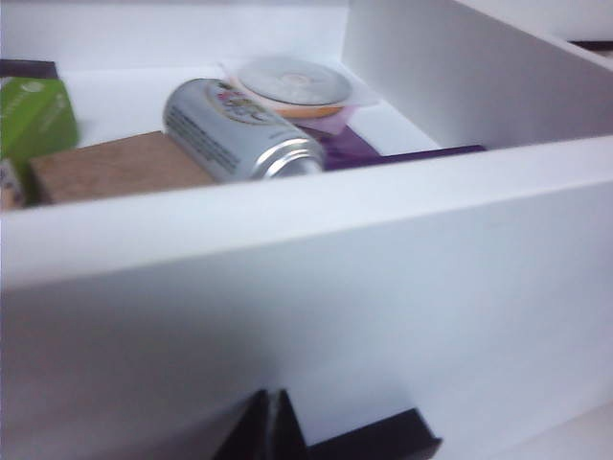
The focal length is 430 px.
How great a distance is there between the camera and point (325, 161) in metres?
0.266

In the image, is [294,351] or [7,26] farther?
[7,26]

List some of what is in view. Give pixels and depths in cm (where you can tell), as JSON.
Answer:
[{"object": "handle", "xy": [378, 444]}, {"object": "brown board", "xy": [116, 166], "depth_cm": 25.2}, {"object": "sleeve", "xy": [292, 85], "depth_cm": 45.6}, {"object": "green box", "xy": [34, 115], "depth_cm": 26.0}]

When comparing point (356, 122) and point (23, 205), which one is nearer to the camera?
point (23, 205)

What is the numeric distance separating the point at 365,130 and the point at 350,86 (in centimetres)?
9.7

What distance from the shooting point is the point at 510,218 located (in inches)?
3.62

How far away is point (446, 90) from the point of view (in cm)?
38.5

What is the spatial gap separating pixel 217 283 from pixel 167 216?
0.014 metres

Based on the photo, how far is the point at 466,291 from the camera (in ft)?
0.338

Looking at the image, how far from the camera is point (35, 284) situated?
6.0 centimetres

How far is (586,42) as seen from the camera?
1.930 ft

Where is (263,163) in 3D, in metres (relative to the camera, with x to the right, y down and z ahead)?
(-0.028, -0.037, 0.236)

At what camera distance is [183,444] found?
100mm

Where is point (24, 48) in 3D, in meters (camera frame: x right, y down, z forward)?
(-0.265, -0.167, 0.397)

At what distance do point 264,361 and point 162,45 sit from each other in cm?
43.6

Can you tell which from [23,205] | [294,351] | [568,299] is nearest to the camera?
[294,351]

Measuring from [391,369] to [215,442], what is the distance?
0.154ft

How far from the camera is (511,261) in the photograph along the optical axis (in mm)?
102
